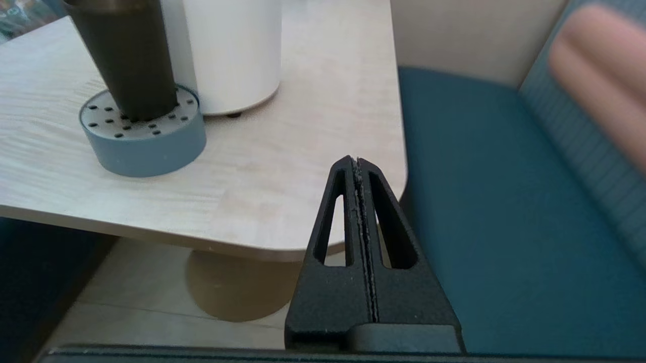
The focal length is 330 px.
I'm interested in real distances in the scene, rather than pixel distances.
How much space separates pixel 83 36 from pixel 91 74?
0.25 m

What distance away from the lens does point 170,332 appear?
0.92 metres

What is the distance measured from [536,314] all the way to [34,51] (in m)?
1.02

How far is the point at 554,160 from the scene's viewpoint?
985 millimetres

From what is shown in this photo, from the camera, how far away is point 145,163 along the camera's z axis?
339 mm

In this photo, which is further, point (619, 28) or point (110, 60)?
point (619, 28)

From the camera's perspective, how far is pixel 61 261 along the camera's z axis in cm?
80.4

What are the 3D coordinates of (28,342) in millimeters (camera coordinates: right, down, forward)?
(-704, 384, 776)

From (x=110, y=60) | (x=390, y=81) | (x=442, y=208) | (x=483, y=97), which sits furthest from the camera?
(x=483, y=97)

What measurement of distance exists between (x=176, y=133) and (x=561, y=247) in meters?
0.84

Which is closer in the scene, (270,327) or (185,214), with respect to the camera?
(185,214)

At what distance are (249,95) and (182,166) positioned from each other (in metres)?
0.13

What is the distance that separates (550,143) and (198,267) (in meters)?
1.21

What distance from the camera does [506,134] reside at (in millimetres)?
1060

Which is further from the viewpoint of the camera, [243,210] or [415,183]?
[415,183]

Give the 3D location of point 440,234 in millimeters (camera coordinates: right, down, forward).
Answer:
(266, 121, 747)

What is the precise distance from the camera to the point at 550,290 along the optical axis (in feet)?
2.19

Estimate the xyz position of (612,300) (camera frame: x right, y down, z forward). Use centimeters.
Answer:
(59.3, 24.3, 66.3)

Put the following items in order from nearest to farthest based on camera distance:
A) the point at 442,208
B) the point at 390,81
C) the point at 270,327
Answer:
the point at 390,81
the point at 442,208
the point at 270,327

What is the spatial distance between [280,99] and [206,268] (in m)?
0.78

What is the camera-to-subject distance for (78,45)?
1.853ft

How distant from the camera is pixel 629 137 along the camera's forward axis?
780 millimetres

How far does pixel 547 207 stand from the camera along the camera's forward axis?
83.8 centimetres
